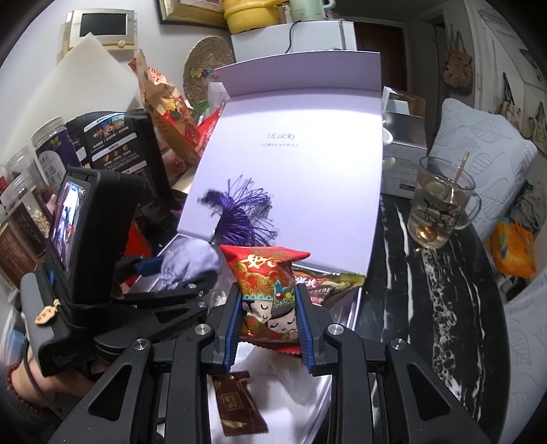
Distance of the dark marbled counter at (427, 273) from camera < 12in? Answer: Yes
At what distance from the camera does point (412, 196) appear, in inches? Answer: 12.4
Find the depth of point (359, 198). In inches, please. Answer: 7.0
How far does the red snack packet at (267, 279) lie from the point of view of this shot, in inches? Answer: 4.0
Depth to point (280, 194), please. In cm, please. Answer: 20.6
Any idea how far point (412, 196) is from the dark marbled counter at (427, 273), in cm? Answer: 16.8
